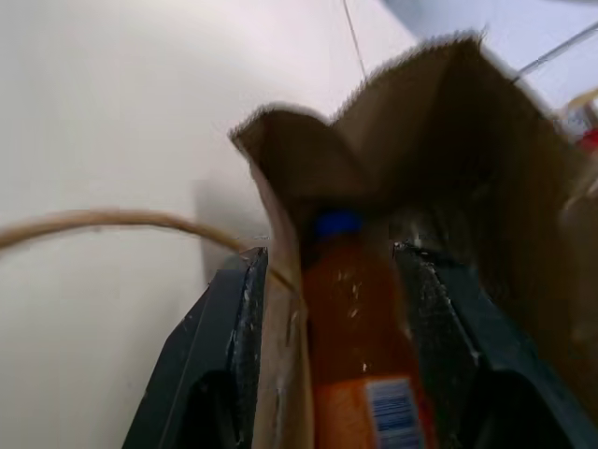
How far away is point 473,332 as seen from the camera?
61 millimetres

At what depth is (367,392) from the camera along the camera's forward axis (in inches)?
5.20

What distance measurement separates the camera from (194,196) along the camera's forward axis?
189 mm

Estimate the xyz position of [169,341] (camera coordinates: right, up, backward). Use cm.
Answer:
(-2.2, -2.1, -6.5)

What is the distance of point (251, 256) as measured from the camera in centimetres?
8.7

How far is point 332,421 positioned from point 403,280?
68 millimetres

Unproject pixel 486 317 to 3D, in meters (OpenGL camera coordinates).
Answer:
(0.034, -0.017, -0.064)

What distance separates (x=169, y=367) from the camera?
61mm

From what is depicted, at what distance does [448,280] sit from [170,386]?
0.180 ft

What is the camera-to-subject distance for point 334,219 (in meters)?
0.18

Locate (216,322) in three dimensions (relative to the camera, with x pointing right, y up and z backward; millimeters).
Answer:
(-14, -18, -67)

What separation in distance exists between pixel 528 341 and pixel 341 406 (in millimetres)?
87

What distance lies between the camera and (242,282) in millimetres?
76

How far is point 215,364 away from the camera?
6.1 cm

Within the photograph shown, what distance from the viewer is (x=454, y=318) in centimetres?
6.5
